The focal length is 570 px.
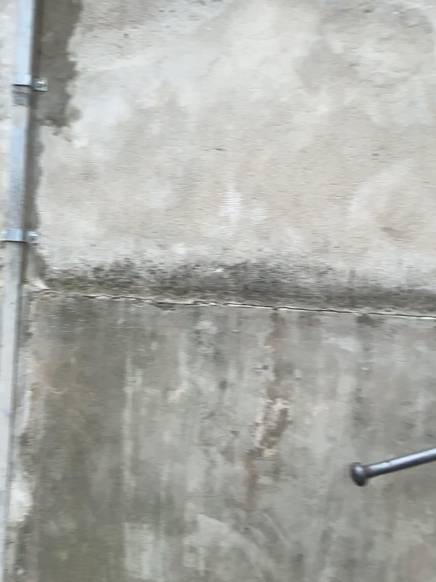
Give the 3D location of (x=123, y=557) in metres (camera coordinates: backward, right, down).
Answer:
(-1.47, -0.24, 0.69)

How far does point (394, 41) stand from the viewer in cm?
146

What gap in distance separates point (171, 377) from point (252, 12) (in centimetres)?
96

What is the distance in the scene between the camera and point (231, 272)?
57.8 inches

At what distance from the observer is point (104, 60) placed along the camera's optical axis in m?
1.47

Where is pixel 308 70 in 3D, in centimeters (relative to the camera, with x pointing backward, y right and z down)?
(-147, 23, -57)

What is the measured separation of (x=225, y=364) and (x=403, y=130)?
756 millimetres

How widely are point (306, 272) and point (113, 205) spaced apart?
0.53m

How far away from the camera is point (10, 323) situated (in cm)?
146

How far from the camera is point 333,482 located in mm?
1457

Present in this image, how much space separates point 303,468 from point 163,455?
359mm

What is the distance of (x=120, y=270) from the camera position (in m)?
1.47

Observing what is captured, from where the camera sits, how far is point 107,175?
1481 millimetres

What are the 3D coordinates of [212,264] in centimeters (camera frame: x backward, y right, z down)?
(-147, -1, -7)

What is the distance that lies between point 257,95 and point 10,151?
656mm

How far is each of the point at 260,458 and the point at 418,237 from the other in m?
0.70

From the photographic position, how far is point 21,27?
4.80 ft

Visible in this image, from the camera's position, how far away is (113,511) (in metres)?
1.47
